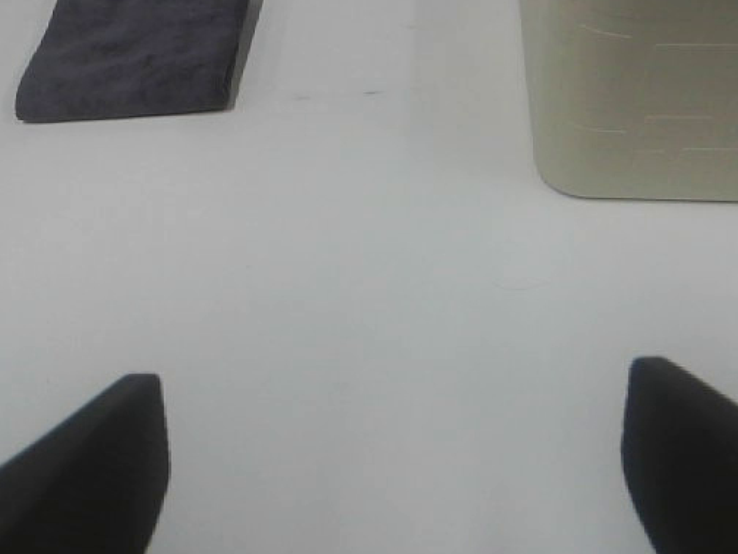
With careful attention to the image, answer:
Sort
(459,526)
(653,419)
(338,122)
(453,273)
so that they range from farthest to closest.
(338,122), (453,273), (459,526), (653,419)

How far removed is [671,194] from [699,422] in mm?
385

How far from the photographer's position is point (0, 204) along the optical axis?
47.7 centimetres

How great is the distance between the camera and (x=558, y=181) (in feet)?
1.489

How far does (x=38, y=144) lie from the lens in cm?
51.0

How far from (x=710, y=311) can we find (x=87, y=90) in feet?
1.429

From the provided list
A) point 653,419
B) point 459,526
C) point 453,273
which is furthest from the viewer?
point 453,273

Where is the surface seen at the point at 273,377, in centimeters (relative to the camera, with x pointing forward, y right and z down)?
(39.5, -5.1, 5.3)

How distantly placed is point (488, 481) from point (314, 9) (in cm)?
41.2

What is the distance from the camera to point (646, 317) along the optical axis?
1.334 ft

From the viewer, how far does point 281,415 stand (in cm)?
38.2

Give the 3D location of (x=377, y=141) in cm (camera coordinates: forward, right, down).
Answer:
(50.0, 0.6, -9.4)

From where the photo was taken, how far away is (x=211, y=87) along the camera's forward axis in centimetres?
52.2

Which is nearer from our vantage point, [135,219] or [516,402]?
[516,402]

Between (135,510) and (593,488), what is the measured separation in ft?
0.945

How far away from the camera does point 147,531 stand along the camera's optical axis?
11.5cm

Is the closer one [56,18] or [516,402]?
[516,402]

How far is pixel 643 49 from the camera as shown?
0.356 metres

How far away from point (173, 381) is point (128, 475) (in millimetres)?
300

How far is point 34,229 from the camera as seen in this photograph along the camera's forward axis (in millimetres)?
464

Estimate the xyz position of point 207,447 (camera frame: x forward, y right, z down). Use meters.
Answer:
(0.374, -0.080, 0.084)

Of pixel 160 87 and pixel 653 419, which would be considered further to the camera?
pixel 160 87

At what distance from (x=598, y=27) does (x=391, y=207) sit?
16.8cm
